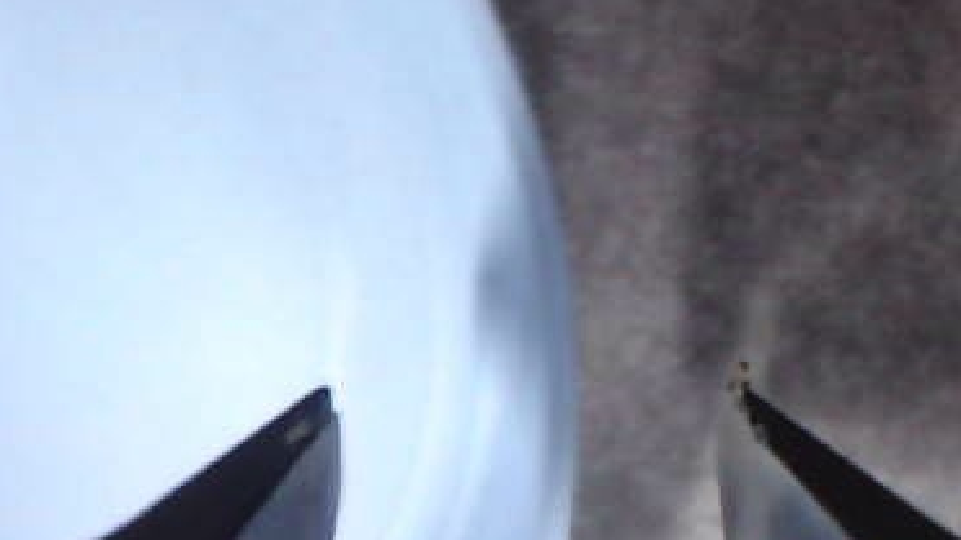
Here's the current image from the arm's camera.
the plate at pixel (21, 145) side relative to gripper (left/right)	left
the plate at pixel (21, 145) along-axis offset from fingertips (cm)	5.4
